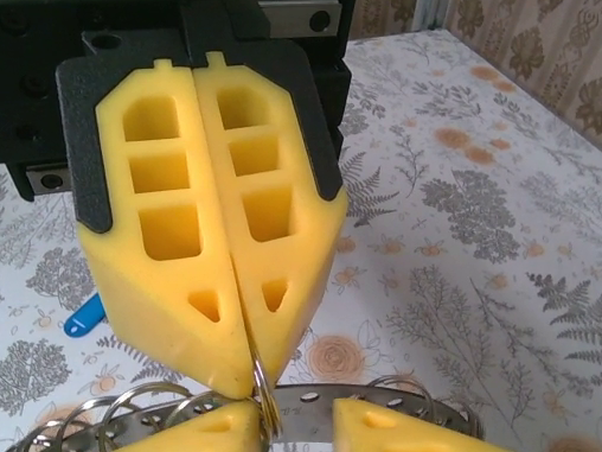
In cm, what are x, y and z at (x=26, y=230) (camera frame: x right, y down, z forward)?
(-25.6, 0.4, 42.5)

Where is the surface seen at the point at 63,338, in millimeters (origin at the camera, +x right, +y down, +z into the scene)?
(-183, 86, 347)

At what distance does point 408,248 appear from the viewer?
0.424 metres

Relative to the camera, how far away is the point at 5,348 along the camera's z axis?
338mm

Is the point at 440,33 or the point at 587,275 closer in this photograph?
the point at 587,275

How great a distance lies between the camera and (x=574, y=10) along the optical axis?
585 millimetres

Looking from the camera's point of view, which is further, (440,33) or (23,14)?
(440,33)

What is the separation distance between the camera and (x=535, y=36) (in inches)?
25.58

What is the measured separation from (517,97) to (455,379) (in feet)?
1.443

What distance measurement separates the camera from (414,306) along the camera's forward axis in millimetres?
379

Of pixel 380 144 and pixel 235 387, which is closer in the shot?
pixel 235 387

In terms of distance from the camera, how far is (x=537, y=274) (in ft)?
1.335

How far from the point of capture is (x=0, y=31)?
10.0 centimetres

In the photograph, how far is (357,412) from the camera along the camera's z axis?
8.1cm

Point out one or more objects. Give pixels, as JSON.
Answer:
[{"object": "grey metal band", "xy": [384, 406]}]

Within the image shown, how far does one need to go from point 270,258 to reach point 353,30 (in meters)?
0.815

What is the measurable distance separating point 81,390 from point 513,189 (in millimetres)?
443

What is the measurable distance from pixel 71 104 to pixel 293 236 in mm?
49
